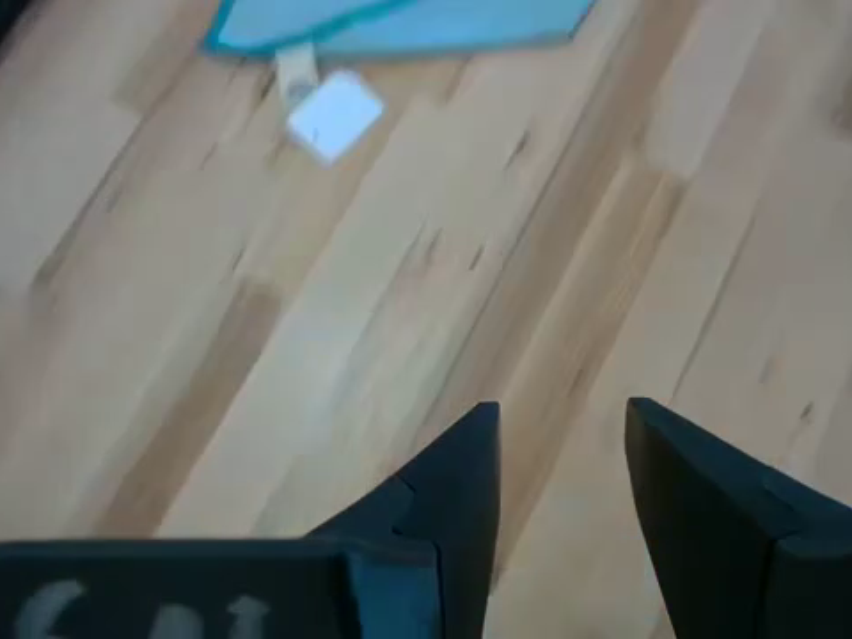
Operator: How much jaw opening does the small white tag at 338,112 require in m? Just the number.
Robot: 0.05
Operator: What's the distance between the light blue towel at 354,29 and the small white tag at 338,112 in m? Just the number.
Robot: 0.06
